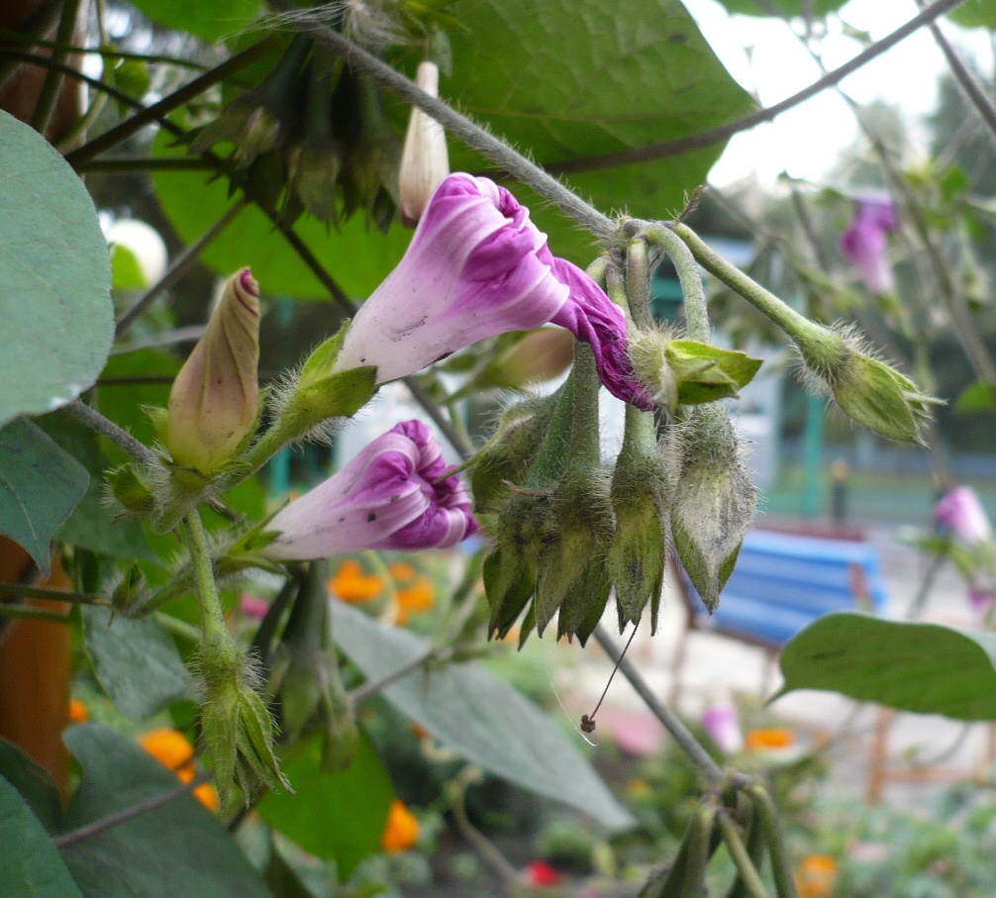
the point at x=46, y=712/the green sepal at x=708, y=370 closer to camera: The green sepal at x=708, y=370.
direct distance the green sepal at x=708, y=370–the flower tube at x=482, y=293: 43 mm.
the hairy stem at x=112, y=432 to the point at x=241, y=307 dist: 37 mm.
